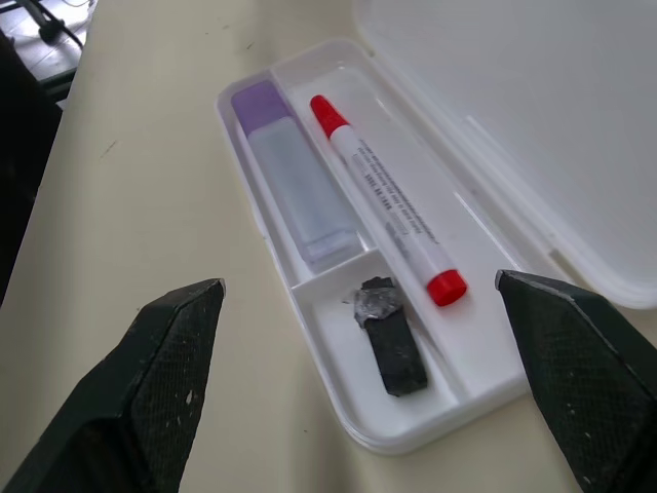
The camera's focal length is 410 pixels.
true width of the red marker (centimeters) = 1.4
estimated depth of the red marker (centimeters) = 15.5
